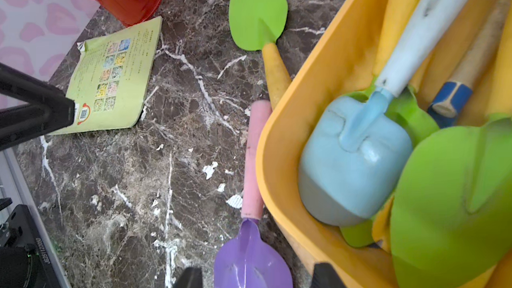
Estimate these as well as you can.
Query: Could you estimate how far the purple shovel at (252, 275) is from the fingertips of the gripper? Reply in plain English.
Result: The purple shovel at (252, 275) is 12.3cm away.
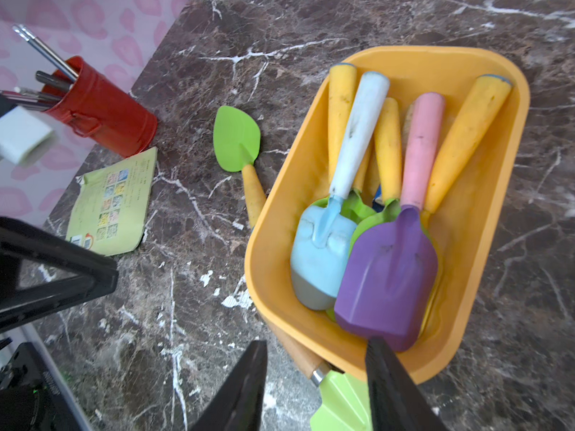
Query: Could you estimate how far the shovel at (325, 229) is from the fingertips of the gripper? Reply in plain English.
Result: The shovel at (325, 229) is 12.7cm away.
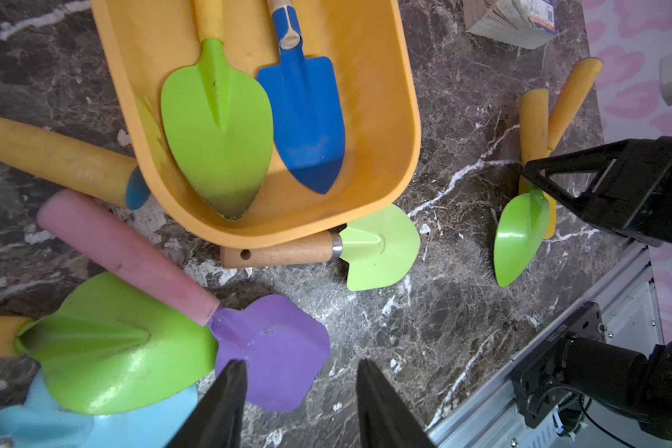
Query: Could you estimate how far the blue shovel at (300, 84) is from the fingertips of the gripper? Reply in plain English.
Result: The blue shovel at (300, 84) is 18.0cm away.
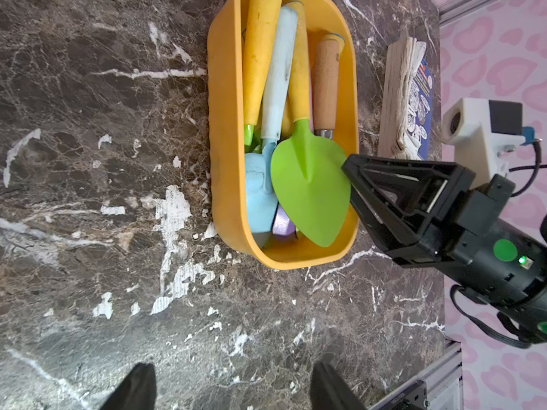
Query: Could you estimate how far the shovel at (261, 198) is from the fingertips of the gripper? Reply in plain English.
Result: The shovel at (261, 198) is 18.2cm away.
